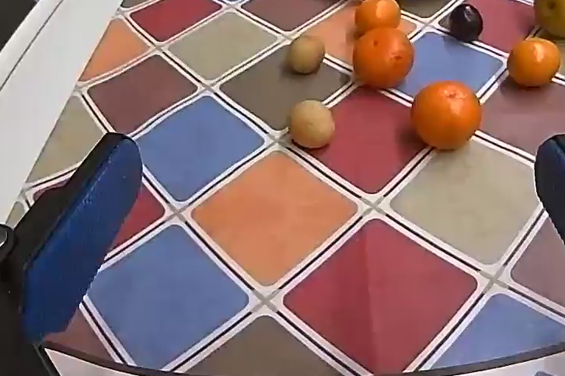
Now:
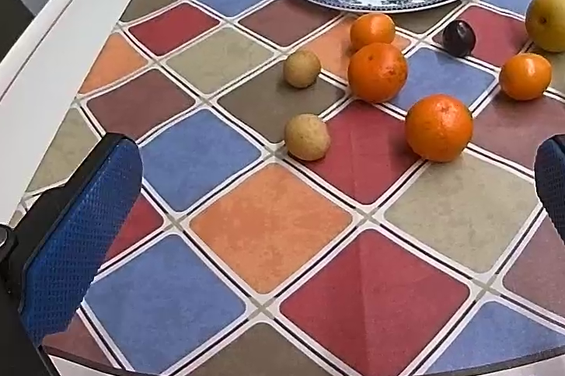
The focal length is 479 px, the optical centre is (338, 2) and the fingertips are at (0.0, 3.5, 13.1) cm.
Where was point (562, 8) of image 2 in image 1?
out of view
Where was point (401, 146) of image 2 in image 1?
[407, 133]
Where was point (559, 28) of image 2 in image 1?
out of view
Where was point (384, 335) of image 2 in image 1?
[389, 328]
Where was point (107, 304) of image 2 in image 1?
[109, 297]
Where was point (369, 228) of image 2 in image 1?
[375, 218]
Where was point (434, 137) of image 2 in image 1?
[441, 124]
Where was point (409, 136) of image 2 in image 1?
[416, 123]
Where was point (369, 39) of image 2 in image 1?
[374, 23]
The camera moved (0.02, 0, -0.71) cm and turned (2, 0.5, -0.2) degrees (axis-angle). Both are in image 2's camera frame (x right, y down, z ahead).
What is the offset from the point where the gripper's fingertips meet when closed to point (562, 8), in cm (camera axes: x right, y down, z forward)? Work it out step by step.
Same point in image 1: out of view, so can't triangulate
Depth by eye ≈ 32.6 cm
Right of the camera ≈ 16.5 cm
Down from the camera ≈ 0.4 cm
From the fingertips = (right, down, depth) - fingertips = (16.5, 0.4, 32.6) - (0.0, 3.5, 13.1) = (16.5, -3.1, 19.5) cm
Would closing now pinch that exact spot? no
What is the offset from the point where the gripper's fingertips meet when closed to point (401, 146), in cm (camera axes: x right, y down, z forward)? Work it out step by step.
Same point in image 1: (407, 133)
Lens distortion: small
With the camera's turn undone = (407, 133) rotated by (-2, -0.5, 0.2) degrees = (403, 151)
Parallax in y = 151 - 146 = 5 px, too small to triangulate
Depth by eye ≈ 28.4 cm
Right of the camera ≈ 3.9 cm
Down from the camera ≈ 8.9 cm
From the fingertips = (right, down, depth) - fingertips = (3.9, 8.9, 28.4) - (0.0, 3.5, 13.1) = (3.9, 5.4, 15.3) cm
Would closing now pinch that exact spot? no
